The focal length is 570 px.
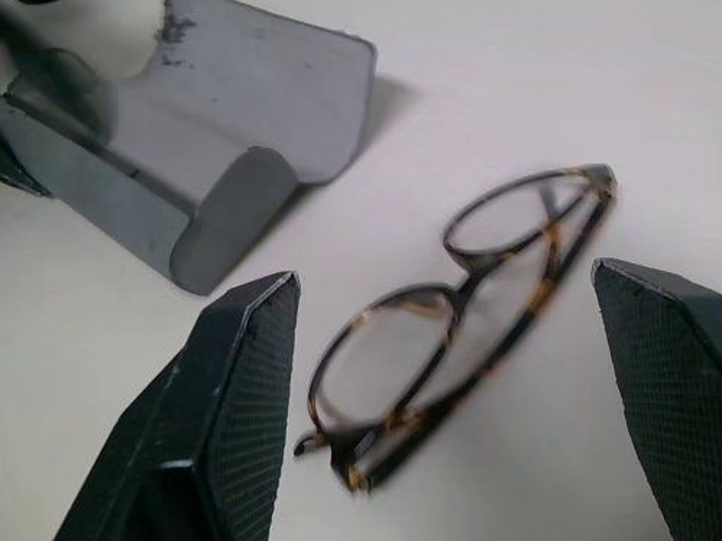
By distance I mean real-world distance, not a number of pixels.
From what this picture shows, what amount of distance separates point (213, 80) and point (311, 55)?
0.056m

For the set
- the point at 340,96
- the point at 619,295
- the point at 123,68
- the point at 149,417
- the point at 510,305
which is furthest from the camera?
the point at 123,68

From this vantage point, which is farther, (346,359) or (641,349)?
(346,359)

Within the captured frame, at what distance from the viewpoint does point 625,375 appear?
0.294 ft

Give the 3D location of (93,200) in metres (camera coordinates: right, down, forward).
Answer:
(-0.101, -0.027, 0.221)

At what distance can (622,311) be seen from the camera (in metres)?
0.091

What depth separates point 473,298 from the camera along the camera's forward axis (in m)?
0.181

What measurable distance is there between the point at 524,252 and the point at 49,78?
0.752 feet

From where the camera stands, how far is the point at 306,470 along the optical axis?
0.158 meters

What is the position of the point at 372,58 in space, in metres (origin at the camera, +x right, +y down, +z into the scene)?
(0.005, -0.083, 0.221)

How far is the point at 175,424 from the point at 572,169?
0.591 feet

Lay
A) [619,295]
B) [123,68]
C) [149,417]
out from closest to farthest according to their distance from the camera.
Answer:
[149,417] < [619,295] < [123,68]

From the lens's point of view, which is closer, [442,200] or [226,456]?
[226,456]

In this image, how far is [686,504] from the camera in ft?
0.233

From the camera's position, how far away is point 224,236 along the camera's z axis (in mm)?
205

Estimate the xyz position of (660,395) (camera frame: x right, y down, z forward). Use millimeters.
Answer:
(41, 17, 77)

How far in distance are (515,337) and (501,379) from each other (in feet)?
0.048

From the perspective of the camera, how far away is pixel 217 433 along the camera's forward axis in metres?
0.064

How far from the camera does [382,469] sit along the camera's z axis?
154 mm

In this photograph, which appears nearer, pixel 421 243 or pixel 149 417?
pixel 149 417

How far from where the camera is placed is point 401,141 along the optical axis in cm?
23.3

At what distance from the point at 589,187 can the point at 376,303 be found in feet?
0.284
